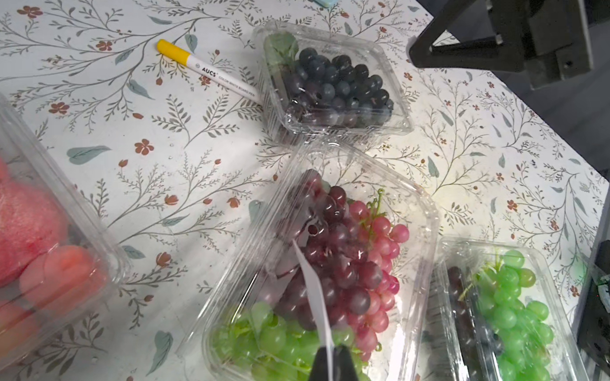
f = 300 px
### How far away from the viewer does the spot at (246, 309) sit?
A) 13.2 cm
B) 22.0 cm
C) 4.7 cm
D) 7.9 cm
B) 22.0 cm

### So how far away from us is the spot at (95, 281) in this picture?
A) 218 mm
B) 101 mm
A) 218 mm

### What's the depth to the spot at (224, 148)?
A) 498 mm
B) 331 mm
B) 331 mm

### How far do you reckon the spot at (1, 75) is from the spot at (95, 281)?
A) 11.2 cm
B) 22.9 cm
B) 22.9 cm

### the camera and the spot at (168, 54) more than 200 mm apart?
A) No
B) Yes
B) Yes

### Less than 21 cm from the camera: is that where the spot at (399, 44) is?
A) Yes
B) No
B) No

